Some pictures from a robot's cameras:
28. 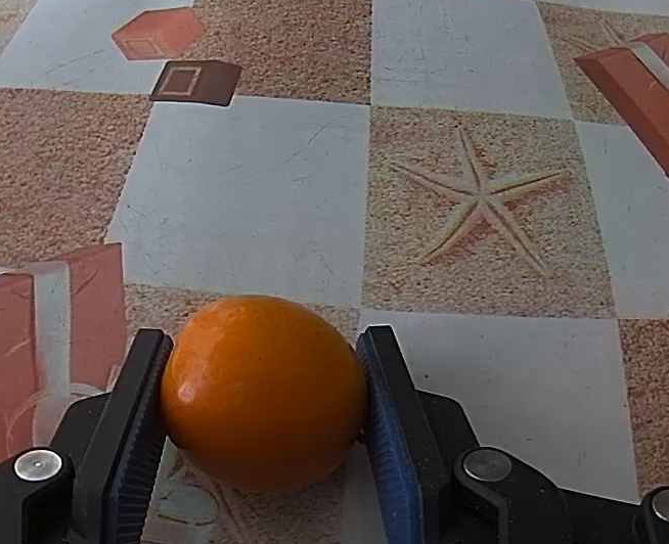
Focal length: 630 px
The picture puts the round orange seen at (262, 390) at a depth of 9.6 cm.
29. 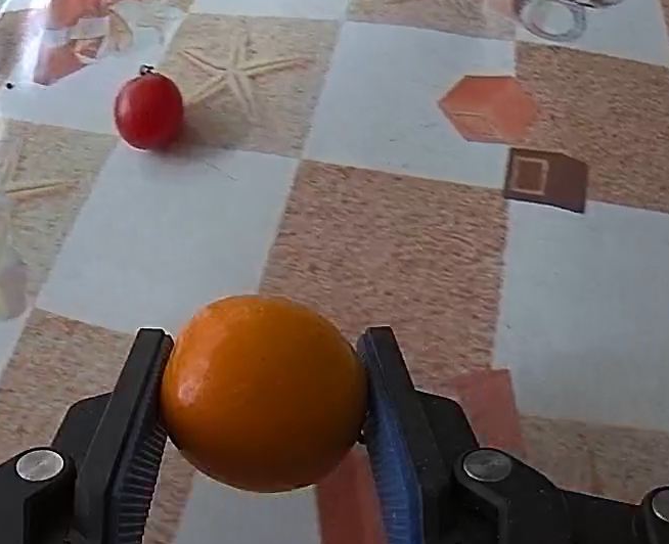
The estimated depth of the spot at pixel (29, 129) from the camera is 20.0 cm.
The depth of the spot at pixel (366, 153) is 18.6 cm.
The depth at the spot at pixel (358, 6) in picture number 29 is 22.0 cm.
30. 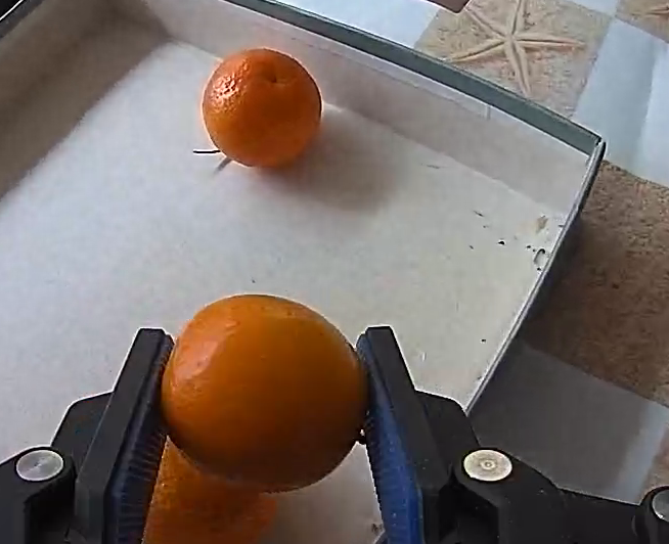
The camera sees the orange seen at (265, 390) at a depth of 9.7 cm.
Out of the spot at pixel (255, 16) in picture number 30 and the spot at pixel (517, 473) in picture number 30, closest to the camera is the spot at pixel (517, 473) in picture number 30.
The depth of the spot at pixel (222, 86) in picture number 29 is 20.4 cm.
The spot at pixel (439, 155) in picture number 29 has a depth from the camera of 18.5 cm.
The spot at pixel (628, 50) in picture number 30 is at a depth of 19.8 cm.
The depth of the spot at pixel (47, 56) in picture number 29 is 21.9 cm.
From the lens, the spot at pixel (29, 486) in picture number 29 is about 7.1 cm away.
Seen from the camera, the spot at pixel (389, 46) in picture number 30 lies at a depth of 16.9 cm.
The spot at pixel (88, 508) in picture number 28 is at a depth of 7.1 cm.
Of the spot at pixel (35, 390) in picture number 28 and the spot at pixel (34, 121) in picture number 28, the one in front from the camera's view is the spot at pixel (35, 390) in picture number 28.
